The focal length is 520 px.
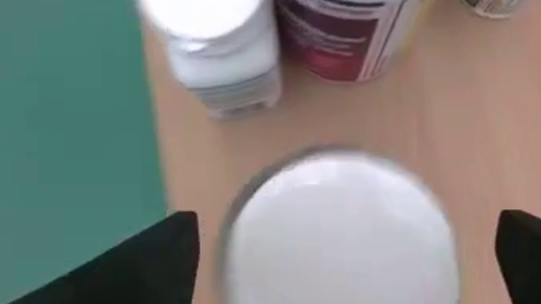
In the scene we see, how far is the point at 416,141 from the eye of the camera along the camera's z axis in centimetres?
23.5

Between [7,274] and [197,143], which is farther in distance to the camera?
[7,274]

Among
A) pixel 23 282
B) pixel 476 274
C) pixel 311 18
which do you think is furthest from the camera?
pixel 23 282

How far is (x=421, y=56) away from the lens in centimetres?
24.1

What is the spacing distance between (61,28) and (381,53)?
30.0cm

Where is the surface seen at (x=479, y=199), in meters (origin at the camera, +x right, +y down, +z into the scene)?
(0.095, 0.021, 0.230)

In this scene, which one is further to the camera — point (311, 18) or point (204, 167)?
point (204, 167)

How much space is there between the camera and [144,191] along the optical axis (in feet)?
1.268

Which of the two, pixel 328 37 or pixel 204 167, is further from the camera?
pixel 204 167

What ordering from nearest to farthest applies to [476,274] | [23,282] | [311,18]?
[311,18] < [476,274] < [23,282]

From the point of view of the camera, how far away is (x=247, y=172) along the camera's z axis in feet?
0.781

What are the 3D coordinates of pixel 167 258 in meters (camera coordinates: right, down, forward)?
(-0.017, 0.018, 0.088)

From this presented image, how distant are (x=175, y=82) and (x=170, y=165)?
0.040m

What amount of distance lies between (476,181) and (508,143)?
0.94 inches

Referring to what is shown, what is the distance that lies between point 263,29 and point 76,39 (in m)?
0.283

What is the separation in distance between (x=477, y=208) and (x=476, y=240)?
14 mm

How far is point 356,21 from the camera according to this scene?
0.166 meters

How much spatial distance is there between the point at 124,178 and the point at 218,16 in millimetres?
250

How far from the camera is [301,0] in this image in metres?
0.166

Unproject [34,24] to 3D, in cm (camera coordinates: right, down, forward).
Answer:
(-18.6, -10.1, 41.3)

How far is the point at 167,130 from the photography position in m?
0.244

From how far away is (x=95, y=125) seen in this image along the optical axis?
398mm

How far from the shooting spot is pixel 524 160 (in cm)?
23.1
